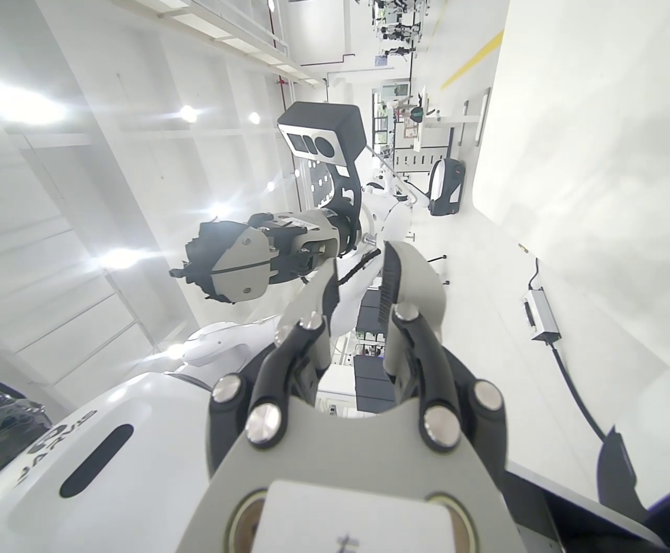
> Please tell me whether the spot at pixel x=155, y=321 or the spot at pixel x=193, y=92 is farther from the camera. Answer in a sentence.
The spot at pixel x=193, y=92, it's more distant.
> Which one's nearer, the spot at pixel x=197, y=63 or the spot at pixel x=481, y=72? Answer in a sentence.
The spot at pixel x=481, y=72 sits closer.
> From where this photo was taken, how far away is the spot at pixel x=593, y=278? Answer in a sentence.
The depth is 0.2 metres.
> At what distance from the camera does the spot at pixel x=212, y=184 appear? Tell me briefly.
Approximately 5.0 metres.
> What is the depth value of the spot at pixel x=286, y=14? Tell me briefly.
Somewhere near 6.3 metres.
